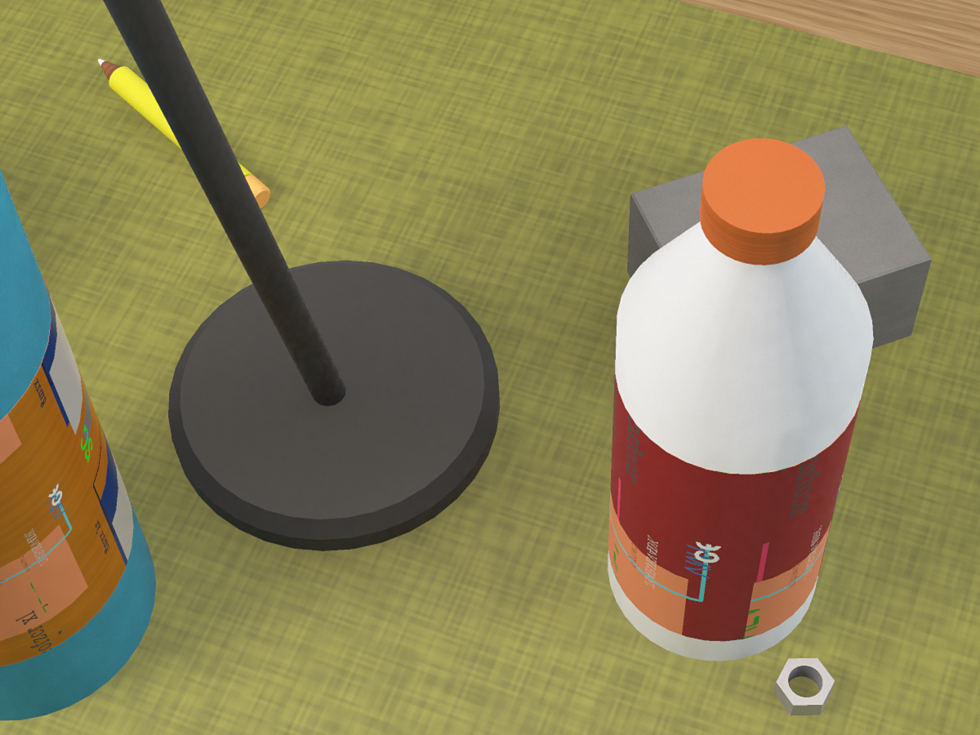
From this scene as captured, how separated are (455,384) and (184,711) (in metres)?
0.144

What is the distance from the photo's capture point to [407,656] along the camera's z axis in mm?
617

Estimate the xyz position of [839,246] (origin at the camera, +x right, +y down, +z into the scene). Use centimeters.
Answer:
(12.0, -4.2, 64.4)

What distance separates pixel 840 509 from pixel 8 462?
0.286m

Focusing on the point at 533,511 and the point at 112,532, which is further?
the point at 533,511

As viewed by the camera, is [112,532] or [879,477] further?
[879,477]

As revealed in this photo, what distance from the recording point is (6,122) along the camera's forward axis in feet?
2.466

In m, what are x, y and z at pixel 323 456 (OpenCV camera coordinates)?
(-0.056, 0.030, 0.639)

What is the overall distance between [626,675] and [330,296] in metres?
0.175

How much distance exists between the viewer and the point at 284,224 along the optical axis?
2.356 feet

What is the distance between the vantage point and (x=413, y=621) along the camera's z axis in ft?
2.046

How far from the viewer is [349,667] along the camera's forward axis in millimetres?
615

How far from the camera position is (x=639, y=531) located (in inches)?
22.27

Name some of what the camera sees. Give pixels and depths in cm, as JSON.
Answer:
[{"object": "nut", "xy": [808, 671], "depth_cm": 60.4}]

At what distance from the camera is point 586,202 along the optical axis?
719 millimetres

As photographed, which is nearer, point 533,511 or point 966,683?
point 966,683

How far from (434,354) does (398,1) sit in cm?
19.1

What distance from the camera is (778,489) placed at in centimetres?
52.2
